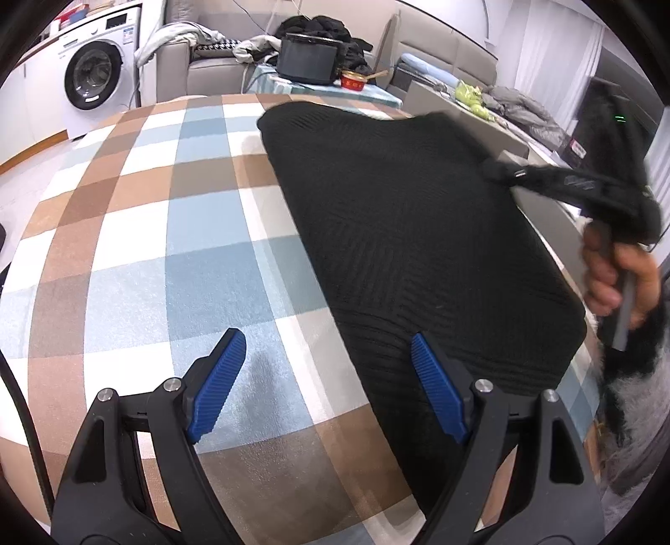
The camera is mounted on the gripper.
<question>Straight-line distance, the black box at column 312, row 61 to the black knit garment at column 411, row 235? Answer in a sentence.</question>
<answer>Between the black box at column 312, row 61 and the black knit garment at column 411, row 235, the distance is 108.6 cm.</answer>
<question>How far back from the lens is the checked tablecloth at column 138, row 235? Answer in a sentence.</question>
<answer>The range from the camera to the checked tablecloth at column 138, row 235 is 18.7 cm.</answer>
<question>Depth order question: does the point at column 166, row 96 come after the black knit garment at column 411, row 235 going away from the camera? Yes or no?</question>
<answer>yes</answer>
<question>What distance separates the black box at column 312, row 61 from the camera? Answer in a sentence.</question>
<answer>Relative to the camera, the black box at column 312, row 61 sits at a depth of 86.2 cm.</answer>
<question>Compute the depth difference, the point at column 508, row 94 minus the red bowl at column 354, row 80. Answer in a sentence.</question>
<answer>The front-to-back separation from the red bowl at column 354, row 80 back to the point at column 508, row 94 is 86.3 cm.</answer>
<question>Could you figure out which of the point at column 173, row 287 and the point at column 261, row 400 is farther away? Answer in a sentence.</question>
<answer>Of the point at column 173, row 287 and the point at column 261, row 400, the one farther from the camera is the point at column 173, row 287.</answer>
